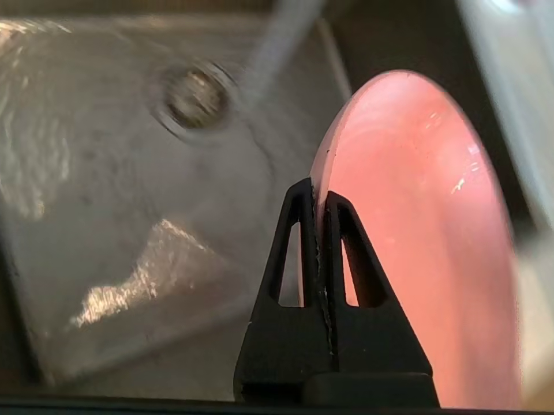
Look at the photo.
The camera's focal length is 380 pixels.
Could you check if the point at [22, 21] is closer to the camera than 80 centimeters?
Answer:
yes
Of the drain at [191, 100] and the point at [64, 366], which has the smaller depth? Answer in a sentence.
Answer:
The point at [64, 366] is nearer the lens.
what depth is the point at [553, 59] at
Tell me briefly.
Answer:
43.3 centimeters or so.
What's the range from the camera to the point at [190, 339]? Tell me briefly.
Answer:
Estimated at 43.0 centimeters.
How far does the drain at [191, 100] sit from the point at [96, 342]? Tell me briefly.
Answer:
Straight line: 30.5 centimeters.
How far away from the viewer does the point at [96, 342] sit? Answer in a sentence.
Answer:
It's 39.1 centimeters away.
